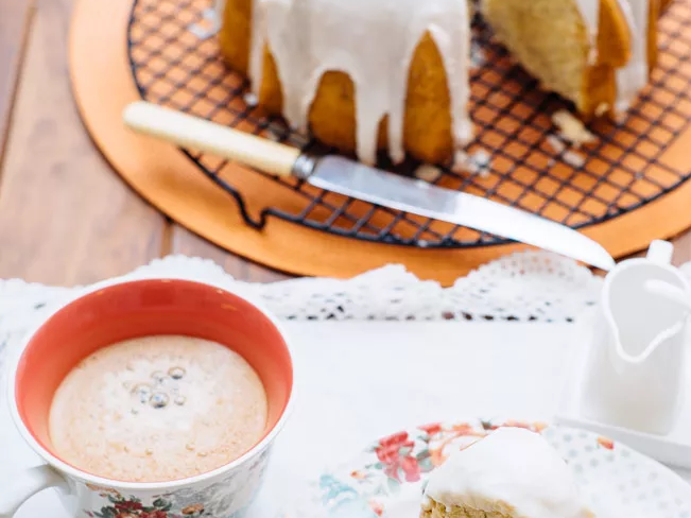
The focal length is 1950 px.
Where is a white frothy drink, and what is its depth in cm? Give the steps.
Location: (158, 410)
Opposite edges: (49, 421), (264, 396)
Size in the image = sqrt((264 - 49)^2 + (421 - 396)^2) = 216 px
True size: about 8.8 cm
Depth = focal length * true size / size in the image = 1950 * 8.8 / 216 = 79.4 cm
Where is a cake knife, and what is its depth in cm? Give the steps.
Location: (366, 182)
Opposite edges: (126, 113), (614, 262)
Size in the image = sqrt((614 - 126)^2 + (262 - 113)^2) = 510 px
True size: about 25.2 cm
Depth = focal length * true size / size in the image = 1950 * 25.2 / 510 = 96.4 cm
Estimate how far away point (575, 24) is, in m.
1.000
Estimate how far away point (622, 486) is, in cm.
81.3
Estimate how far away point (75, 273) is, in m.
0.951
